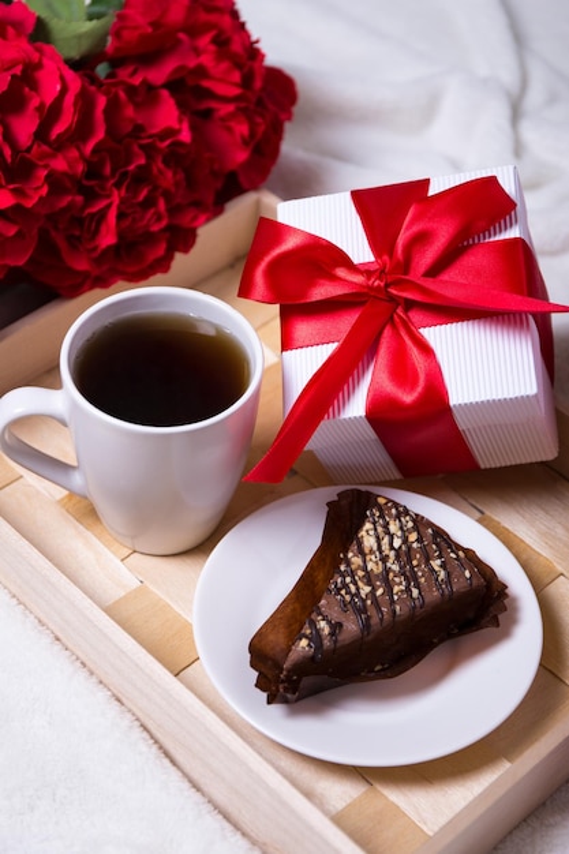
1. What is the maximum extent of the tea in mug at (x=161, y=369)?
Estimated 3.1 in.
2. How wide must the gripper open to fit around the white ceramic plate at (x=366, y=707)?
Probably around 5.9 in.
3. Quick check: the chocolate cake slice at (x=373, y=600) wider than 2 in?
yes
4. Give me the width of the white gift box at (x=460, y=349), please.
Somewhere near 5.5 in.
